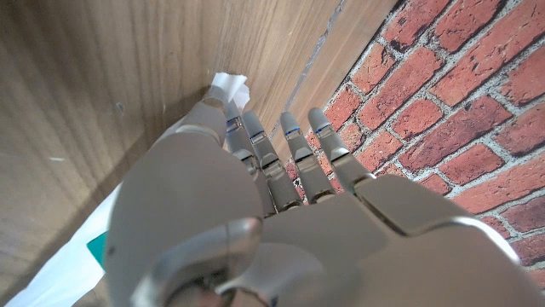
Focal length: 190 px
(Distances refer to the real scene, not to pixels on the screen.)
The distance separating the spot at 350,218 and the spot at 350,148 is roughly 20.3 in.
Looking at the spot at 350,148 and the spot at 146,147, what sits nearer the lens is the spot at 146,147.
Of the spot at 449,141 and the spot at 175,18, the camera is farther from the spot at 449,141.
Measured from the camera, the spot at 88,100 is 3.0 in away.
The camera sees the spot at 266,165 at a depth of 5.2 in.
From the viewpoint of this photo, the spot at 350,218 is 2.4 in away.
